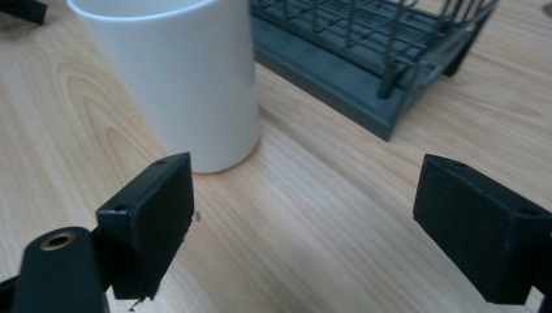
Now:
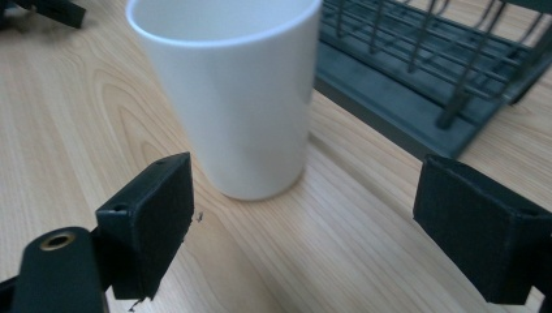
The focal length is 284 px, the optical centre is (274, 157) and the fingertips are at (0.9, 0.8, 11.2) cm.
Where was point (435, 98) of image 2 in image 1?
[376, 71]
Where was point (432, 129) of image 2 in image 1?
[375, 100]
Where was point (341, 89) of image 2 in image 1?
[292, 68]
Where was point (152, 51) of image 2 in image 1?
[94, 30]
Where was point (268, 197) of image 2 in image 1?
[225, 169]
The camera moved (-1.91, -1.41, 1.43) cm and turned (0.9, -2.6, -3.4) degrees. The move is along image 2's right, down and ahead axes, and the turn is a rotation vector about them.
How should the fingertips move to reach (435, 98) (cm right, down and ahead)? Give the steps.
Match in image 1: (376, 71)
Lens distortion: small
Without the rotation = (376, 71) rotated by (-0.9, 2.6, 3.4) degrees = (395, 81)
Parallax in x = 395 − 435 = -40 px
Pixels from centre = 395 − 274 = 121 px
Depth = (focal length × move right − pixels from centre × move ahead) / parallax = (284 × (-1.91) − 121 × 1.43) / (-40) = (-542.44 − 173.03) / (-40) = -715.47 / (-40) = 17.9 cm
Right of the camera = (x − centre x) × depth / focal length = (435 − 274) × 17.9 / 284 = 10.1 cm
Down from the camera = (y − centre y) × depth / focal length = (98 − 157) × 17.9 / 284 = -3.7 cm
Offset = (right, down, depth) − fingertips = (10.1, -3.7, 17.9) − (0.9, 0.8, 11.2) = (9.2, -4.5, 6.7) cm
Would closing now pinch that exact spot? no
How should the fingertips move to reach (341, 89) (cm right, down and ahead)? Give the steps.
Match in image 1: (292, 68)
Lens distortion: small
Without the rotation = (292, 68) rotated by (-0.9, 2.6, 3.4) degrees = (310, 74)
Parallax in x = 310 − 341 = -31 px
Pixels from centre = 310 − 274 = 36 px
Depth = (focal length × move right − pixels from centre × move ahead) / parallax = (284 × (-1.91) − 36 × 1.43) / (-31) = (-542.44 − 51.48) / (-31) = -593.92 / (-31) = 19.2 cm
Right of the camera = (x − centre x) × depth / focal length = (341 − 274) × 19.2 / 284 = 4.5 cm
Down from the camera = (y − centre y) × depth / focal length = (89 − 157) × 19.2 / 284 = -4.6 cm
Offset = (right, down, depth) − fingertips = (4.5, -4.6, 19.2) − (0.9, 0.8, 11.2) = (3.6, -5.4, 8.0) cm
Would closing now pinch that exact spot? no
